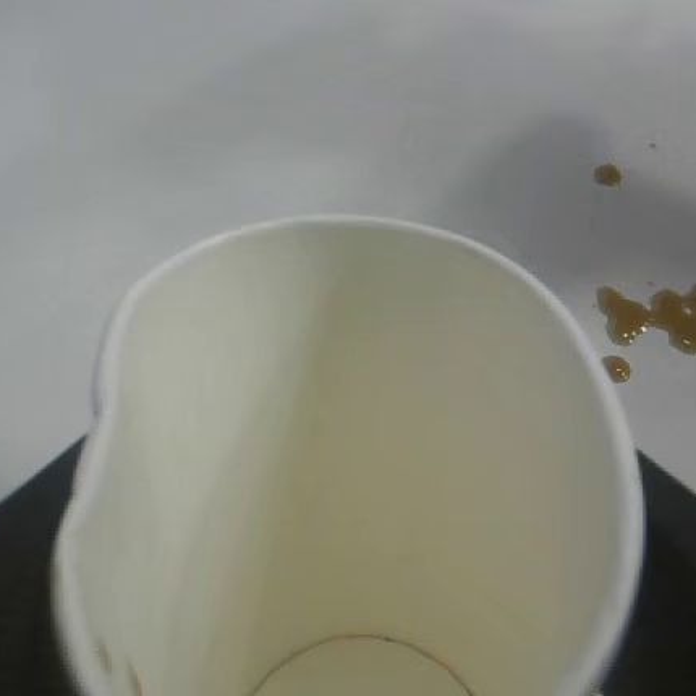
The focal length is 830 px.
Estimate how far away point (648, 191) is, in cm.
27.3
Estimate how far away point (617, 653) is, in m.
0.101
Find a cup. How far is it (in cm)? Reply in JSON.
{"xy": [389, 436], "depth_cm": 16.3}
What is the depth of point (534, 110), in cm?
29.6
